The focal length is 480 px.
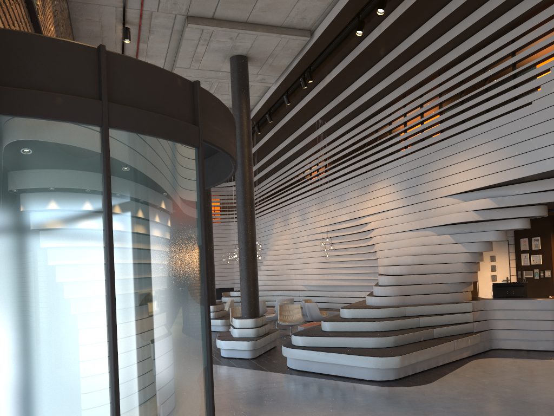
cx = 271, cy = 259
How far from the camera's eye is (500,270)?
11.0 m

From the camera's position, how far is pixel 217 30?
28.2ft

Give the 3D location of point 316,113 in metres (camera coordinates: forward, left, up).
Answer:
(12.77, -1.20, 3.91)

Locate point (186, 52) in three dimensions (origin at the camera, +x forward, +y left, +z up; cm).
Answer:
(942, 167, 408)

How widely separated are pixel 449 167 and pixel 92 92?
7.80m

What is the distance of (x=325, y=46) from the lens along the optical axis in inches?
366

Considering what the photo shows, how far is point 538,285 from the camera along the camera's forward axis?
34.6ft

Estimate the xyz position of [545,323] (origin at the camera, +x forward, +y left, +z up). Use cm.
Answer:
(836, -480, -112)

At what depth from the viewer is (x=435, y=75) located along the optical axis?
917 cm

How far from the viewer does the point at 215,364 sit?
28.2ft

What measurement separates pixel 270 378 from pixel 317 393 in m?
1.18

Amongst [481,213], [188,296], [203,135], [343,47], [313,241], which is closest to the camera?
[188,296]

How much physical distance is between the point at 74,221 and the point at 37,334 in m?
0.53

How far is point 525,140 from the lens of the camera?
723cm

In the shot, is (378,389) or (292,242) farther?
(292,242)

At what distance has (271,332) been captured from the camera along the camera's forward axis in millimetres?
9893

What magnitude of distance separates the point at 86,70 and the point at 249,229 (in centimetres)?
730

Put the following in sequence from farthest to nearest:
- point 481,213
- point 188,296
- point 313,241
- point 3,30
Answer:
point 313,241
point 481,213
point 188,296
point 3,30

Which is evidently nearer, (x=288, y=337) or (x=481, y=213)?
(x=481, y=213)

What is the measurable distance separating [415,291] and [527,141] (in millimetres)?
3035

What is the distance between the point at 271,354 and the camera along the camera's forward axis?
368 inches

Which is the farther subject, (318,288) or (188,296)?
(318,288)

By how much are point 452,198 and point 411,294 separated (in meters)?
1.94
